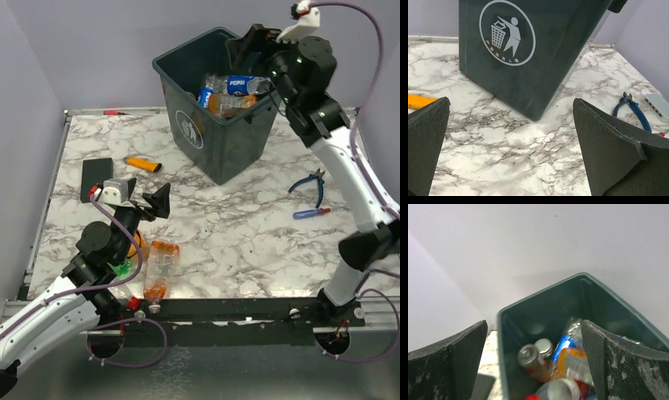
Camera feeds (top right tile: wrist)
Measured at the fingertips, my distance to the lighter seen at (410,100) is 37 cm.
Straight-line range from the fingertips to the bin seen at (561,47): 23 cm.
